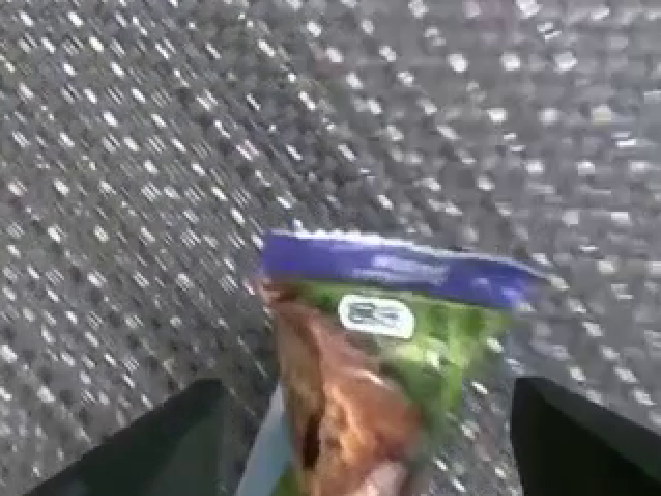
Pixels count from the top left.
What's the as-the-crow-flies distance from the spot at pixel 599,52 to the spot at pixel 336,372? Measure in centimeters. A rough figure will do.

About 7 cm

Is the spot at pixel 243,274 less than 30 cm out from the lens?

Yes

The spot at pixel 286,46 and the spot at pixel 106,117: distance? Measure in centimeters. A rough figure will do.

About 3 cm

